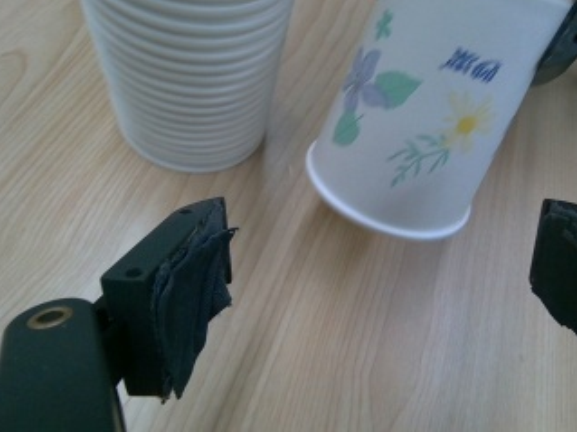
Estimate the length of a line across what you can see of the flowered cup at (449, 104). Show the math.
Actual span ≈ 5.6 cm
Endpoints: (355, 59), (505, 131)
Span in the image = √((505 − 355)² + (131 − 59)²) = 166 px
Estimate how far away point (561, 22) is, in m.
0.112
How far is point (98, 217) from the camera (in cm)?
16.6
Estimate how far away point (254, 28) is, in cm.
12.9
